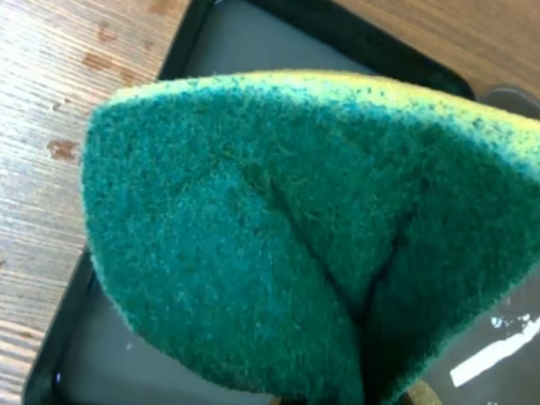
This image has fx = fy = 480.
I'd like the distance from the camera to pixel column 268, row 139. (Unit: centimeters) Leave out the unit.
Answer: 6.4
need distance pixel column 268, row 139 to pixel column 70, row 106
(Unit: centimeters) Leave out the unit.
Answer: 24.9
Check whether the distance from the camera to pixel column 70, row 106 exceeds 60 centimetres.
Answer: no
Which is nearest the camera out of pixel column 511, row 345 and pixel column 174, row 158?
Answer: pixel column 174, row 158
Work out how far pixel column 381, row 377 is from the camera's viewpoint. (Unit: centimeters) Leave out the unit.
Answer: 7.1
